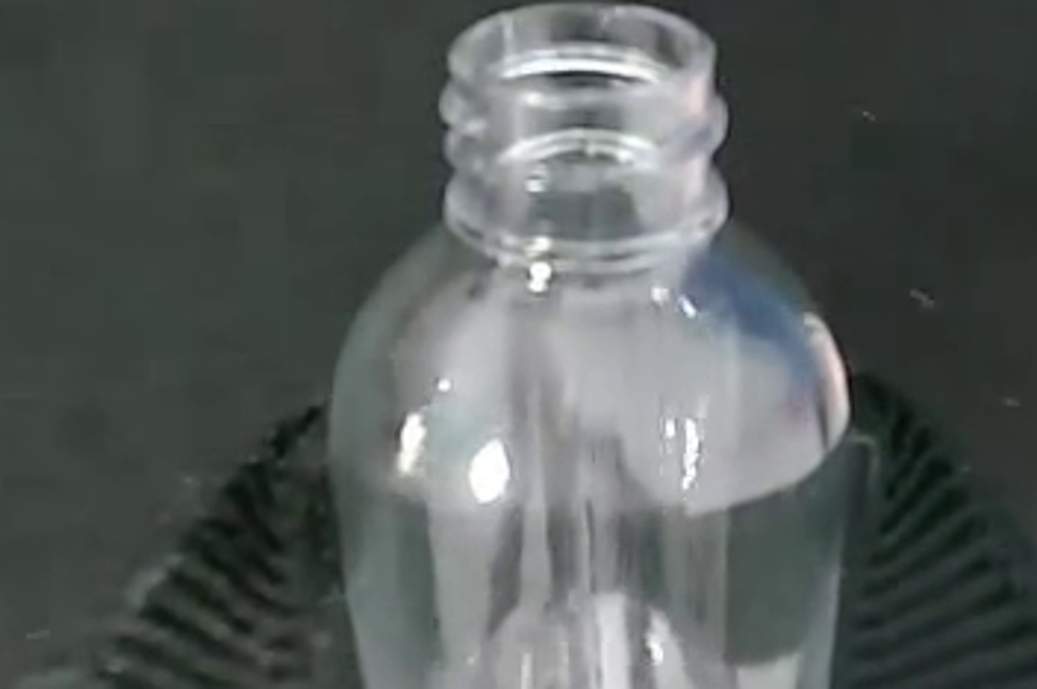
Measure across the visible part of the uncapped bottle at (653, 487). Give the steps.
Real size ~ 4.4 cm
Opposite edges: (346, 487), (844, 487)
Apparent size = 844 - 346 = 498 px
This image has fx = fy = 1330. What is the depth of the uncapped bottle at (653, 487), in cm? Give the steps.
Distance from the camera = focal length * real size / apparent size = 1330 * 4.4 / 498 = 11.8 cm
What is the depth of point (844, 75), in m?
0.18
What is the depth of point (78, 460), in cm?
18.8
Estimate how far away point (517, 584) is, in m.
0.11
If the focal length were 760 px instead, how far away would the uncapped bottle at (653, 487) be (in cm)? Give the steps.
Distance from the camera = focal length * real size / apparent size = 760 * 4.4 / 498 = 6.7 cm
